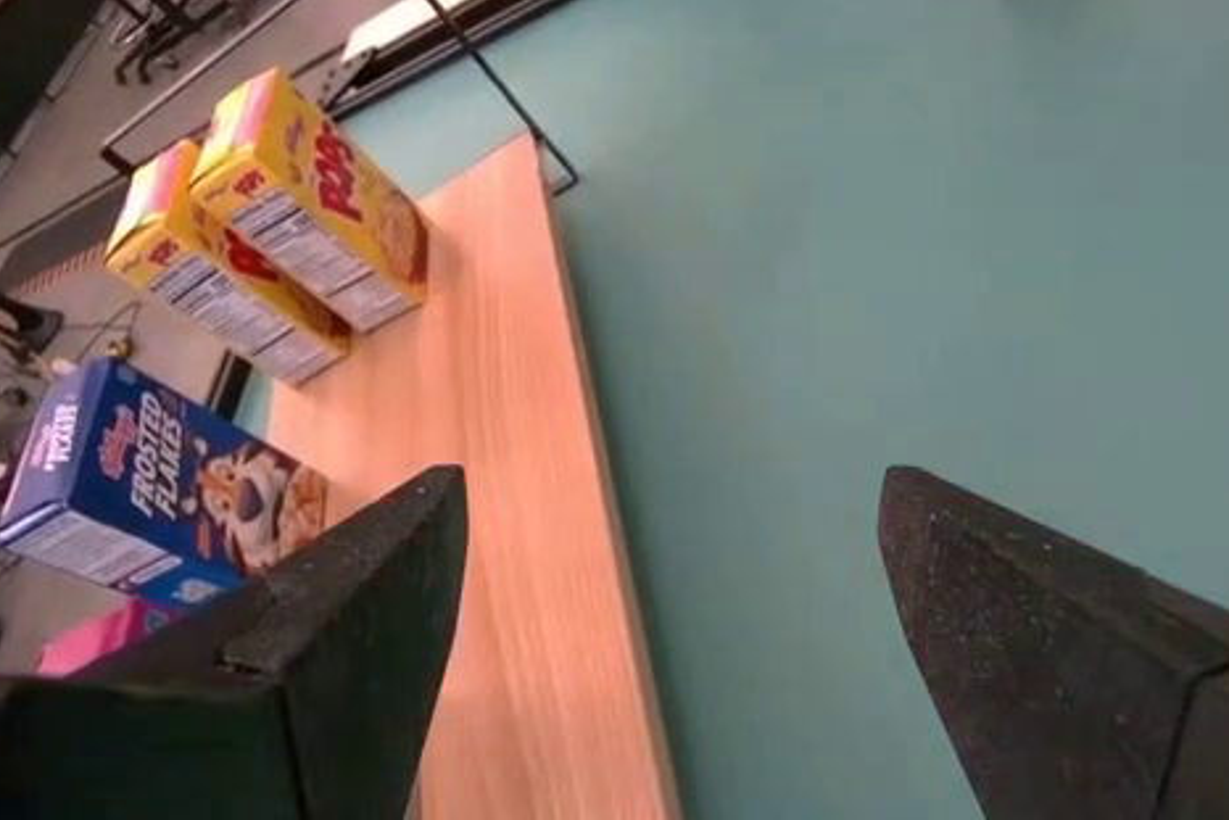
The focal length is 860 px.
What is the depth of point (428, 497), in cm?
9.4
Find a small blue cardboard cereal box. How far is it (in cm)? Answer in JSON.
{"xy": [159, 504], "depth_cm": 32.7}
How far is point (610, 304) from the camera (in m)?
0.44
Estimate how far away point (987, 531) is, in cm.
8.5
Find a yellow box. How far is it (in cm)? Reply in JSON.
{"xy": [178, 254], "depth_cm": 40.2}
